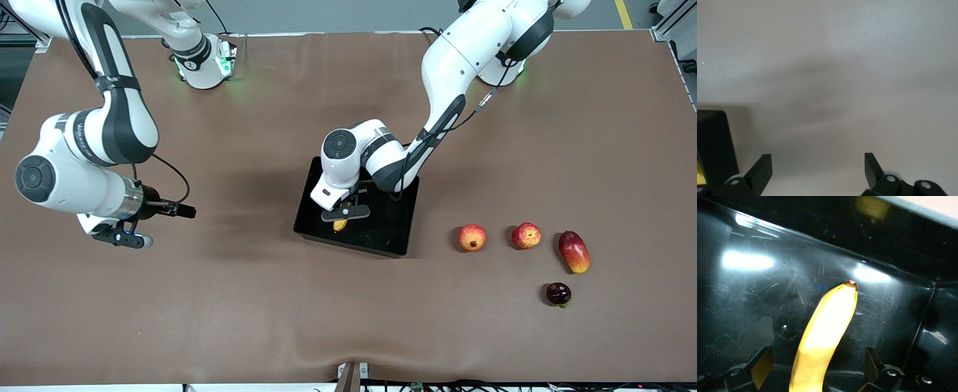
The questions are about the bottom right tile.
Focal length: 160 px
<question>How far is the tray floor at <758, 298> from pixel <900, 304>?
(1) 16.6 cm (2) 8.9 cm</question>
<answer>(1)</answer>
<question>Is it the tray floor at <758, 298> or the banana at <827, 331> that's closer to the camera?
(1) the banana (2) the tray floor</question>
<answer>(1)</answer>
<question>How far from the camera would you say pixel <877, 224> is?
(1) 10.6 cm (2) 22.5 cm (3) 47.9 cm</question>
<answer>(1)</answer>
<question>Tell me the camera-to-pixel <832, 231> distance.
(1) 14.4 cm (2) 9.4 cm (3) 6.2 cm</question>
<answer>(1)</answer>
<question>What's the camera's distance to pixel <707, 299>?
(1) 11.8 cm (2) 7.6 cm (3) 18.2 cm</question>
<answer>(3)</answer>
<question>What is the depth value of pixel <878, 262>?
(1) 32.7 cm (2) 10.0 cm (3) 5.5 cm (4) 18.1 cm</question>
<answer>(4)</answer>
